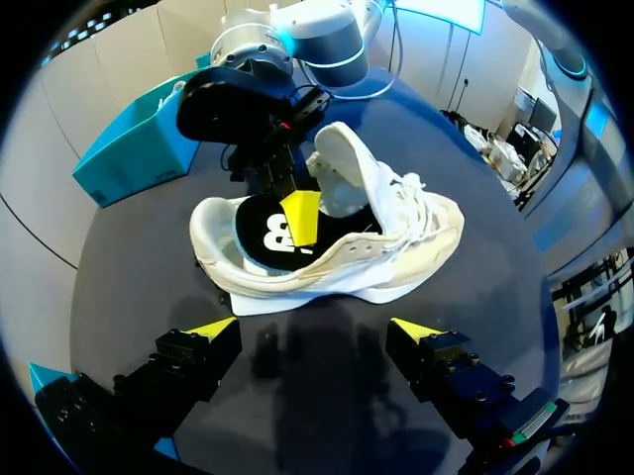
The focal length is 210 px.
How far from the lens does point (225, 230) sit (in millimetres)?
159

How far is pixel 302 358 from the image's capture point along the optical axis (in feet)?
0.617

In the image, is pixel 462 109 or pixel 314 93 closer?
pixel 314 93

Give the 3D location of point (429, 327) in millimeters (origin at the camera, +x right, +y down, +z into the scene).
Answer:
(128, 94, 196)

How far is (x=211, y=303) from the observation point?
8.53 inches

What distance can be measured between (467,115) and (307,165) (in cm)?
273.8

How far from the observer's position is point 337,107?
0.423m

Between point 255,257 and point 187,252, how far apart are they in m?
0.166

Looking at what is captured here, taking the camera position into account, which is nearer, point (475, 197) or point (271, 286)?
point (271, 286)

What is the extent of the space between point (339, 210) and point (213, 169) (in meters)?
0.270

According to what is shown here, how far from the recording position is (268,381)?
176 mm

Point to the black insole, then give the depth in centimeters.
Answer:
(265,231), 15.1 centimeters

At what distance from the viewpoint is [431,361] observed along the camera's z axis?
0.064 metres

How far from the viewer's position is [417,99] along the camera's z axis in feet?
1.574

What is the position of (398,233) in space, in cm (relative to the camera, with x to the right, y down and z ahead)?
(6.1, -0.7, 14.4)

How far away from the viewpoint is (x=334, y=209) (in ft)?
0.596

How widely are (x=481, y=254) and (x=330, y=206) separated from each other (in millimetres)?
241

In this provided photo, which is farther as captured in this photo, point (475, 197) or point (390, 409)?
point (475, 197)
